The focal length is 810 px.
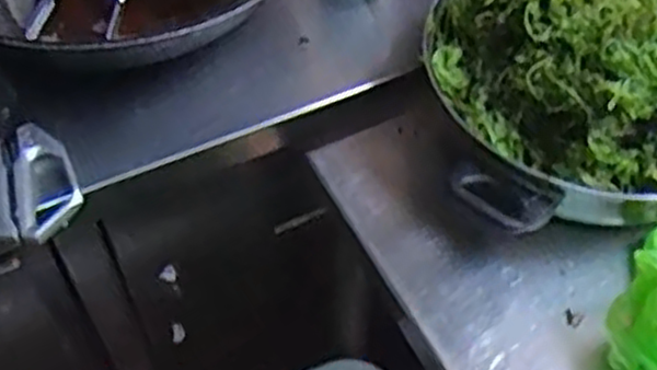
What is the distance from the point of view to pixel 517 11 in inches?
22.63

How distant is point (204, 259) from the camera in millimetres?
844

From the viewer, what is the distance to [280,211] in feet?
2.671

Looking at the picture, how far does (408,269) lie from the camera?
0.580 m

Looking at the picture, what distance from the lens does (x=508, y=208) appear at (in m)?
0.519

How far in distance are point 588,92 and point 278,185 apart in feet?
1.153

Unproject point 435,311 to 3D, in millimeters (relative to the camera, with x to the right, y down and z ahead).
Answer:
(75, 87, 561)

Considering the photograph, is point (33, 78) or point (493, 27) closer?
point (493, 27)

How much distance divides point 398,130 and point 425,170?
0.144 feet

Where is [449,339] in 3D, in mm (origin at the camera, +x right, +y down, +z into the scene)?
(82, 103, 547)

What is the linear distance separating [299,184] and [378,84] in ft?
0.537

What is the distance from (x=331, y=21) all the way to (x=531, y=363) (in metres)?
0.356

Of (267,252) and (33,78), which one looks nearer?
(33,78)

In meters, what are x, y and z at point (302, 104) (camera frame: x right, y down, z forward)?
(-0.020, -0.066, 0.653)

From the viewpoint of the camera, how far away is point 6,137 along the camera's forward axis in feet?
2.043

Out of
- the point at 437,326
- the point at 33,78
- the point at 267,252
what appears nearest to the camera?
the point at 437,326

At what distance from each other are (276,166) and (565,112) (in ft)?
1.034

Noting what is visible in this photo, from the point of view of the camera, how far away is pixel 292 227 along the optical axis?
32.28 inches

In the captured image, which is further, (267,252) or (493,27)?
(267,252)

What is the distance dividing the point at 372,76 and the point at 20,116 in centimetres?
27.9

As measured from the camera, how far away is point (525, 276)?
57.5 centimetres

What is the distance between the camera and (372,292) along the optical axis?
2.461 ft

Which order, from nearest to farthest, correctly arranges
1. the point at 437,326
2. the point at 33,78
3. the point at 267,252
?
the point at 437,326
the point at 33,78
the point at 267,252
